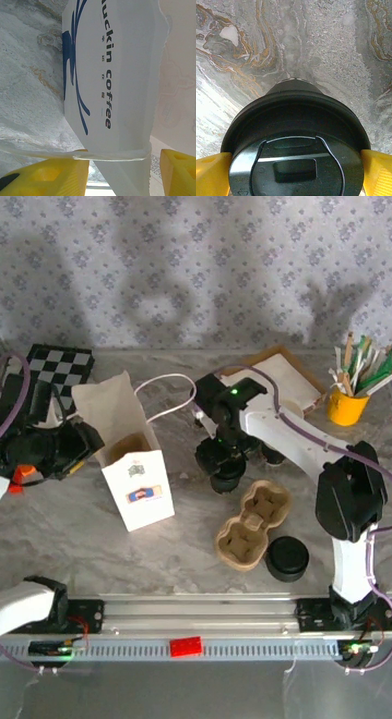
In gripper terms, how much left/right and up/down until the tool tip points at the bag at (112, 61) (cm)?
1.0 cm left / 4.3 cm up

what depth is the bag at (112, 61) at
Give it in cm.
12.8 cm

